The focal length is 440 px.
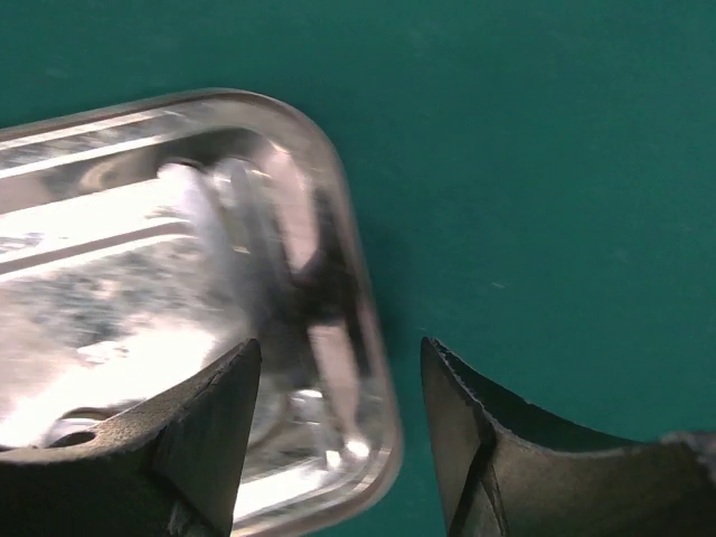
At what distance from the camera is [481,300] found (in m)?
0.17

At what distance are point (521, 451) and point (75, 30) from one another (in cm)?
15.8

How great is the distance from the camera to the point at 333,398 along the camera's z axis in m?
0.17

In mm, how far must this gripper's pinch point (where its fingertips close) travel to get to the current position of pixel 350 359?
21

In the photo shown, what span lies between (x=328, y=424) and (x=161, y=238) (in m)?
0.09

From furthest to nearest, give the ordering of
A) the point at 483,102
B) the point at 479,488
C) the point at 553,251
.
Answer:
the point at 553,251, the point at 483,102, the point at 479,488

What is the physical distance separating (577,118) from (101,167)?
16.7 centimetres

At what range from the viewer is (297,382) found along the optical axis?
0.17 metres

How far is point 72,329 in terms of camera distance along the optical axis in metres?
0.15

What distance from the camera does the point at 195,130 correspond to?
138mm

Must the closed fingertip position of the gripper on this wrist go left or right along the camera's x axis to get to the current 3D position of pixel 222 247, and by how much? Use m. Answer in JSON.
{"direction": "left", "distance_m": 0.041}

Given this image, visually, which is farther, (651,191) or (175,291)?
(651,191)

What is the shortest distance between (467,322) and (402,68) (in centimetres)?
9.8

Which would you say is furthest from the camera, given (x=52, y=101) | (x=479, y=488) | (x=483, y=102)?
(x=483, y=102)

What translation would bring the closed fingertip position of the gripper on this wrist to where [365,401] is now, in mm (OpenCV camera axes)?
(8, 26, 24)

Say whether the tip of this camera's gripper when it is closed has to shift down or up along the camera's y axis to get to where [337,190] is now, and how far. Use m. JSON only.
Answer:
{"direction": "up", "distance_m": 0.052}

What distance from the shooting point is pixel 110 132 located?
0.13 metres

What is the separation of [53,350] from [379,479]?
0.430 ft

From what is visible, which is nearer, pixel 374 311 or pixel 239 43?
pixel 239 43

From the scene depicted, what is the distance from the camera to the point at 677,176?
0.579 ft

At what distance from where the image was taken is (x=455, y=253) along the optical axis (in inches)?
6.57

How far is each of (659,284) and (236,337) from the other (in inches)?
7.02

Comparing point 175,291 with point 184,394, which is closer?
point 184,394

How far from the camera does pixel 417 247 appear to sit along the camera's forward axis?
0.16 metres

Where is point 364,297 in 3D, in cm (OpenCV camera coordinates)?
(0.0, 0.9, 16.3)

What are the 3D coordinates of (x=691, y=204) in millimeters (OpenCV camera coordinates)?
(137, -29, 181)

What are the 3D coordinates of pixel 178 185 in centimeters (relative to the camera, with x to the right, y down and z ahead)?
(-6.1, -2.8, 14.1)
